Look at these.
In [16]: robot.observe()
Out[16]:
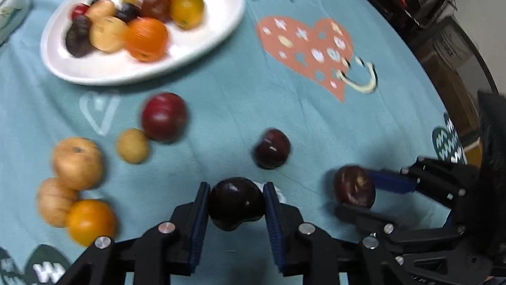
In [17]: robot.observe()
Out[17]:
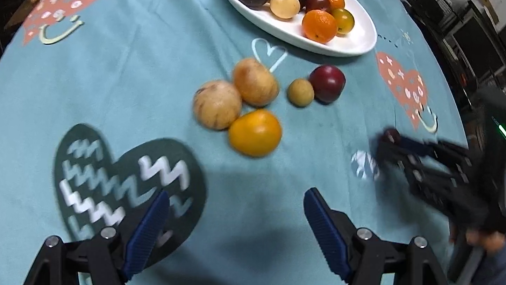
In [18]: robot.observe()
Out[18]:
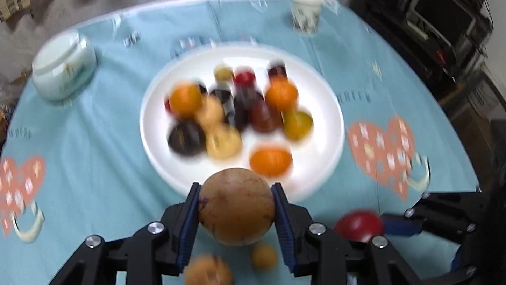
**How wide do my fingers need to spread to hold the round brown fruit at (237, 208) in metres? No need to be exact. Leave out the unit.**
0.04

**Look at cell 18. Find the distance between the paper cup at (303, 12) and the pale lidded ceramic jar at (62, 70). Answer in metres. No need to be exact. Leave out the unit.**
0.45

